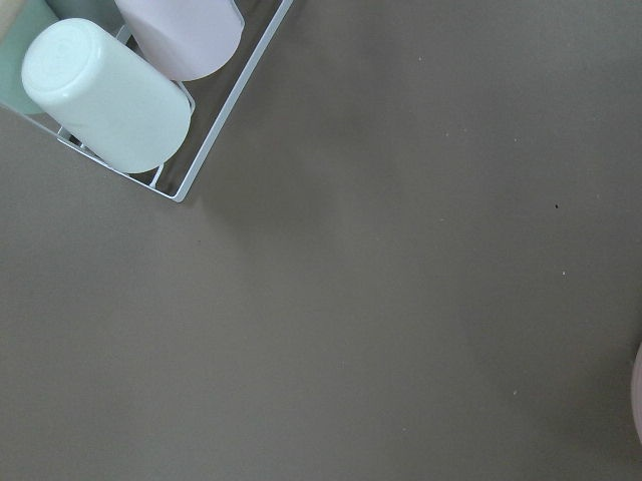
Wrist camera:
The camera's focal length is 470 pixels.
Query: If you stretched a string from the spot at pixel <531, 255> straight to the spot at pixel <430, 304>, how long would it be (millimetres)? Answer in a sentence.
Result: The spot at pixel <430, 304> lies at a distance from the spot at pixel <531, 255> of about 89 mm.
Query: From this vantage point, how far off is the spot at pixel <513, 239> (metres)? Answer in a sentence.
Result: The spot at pixel <513, 239> lies at roughly 0.376 m from the camera.
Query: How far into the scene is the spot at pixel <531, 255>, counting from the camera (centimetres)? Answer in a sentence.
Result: From the lens, the spot at pixel <531, 255> is about 37.2 cm away.
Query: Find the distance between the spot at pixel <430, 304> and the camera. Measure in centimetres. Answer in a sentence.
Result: From the lens, the spot at pixel <430, 304> is about 37.5 cm away.
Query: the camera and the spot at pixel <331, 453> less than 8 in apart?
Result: No
